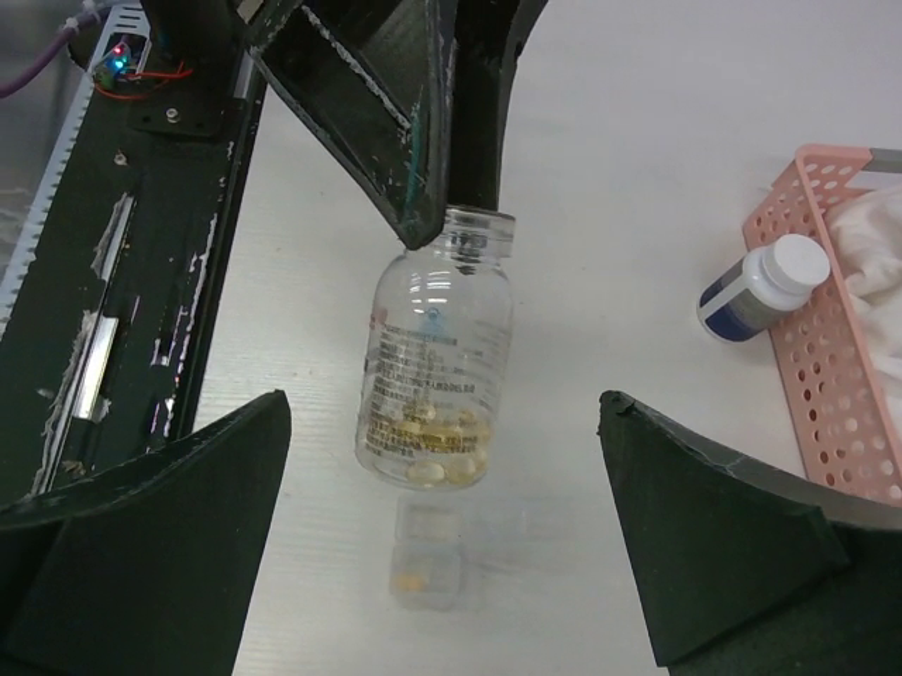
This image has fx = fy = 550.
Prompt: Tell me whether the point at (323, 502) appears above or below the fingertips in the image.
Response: Below

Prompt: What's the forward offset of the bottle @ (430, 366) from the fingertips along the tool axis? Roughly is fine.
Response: 2 centimetres

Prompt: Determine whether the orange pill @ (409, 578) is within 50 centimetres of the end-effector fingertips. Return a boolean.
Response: True

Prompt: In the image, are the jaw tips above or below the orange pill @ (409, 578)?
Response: Above

